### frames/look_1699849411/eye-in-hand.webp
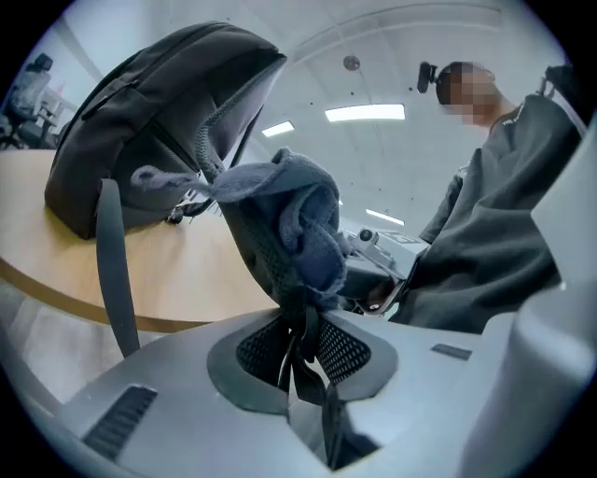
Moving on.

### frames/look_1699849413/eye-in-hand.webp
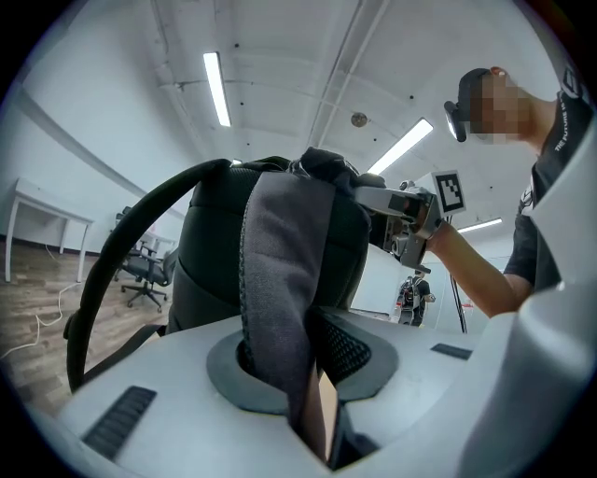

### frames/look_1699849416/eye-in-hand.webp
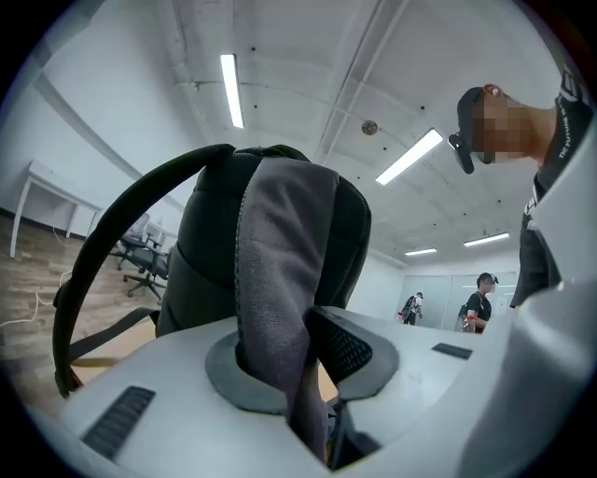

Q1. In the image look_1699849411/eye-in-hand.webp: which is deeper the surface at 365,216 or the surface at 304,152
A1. the surface at 365,216

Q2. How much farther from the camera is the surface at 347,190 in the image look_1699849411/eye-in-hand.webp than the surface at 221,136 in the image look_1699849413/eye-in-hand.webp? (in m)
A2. 2.69 meters

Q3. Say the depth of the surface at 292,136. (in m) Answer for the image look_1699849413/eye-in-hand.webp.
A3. roughly 2.59 meters

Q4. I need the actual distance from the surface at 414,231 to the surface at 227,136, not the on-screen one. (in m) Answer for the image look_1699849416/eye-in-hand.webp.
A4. roughly 6.53 meters

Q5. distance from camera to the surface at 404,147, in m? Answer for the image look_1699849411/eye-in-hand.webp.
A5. roughly 2.29 meters

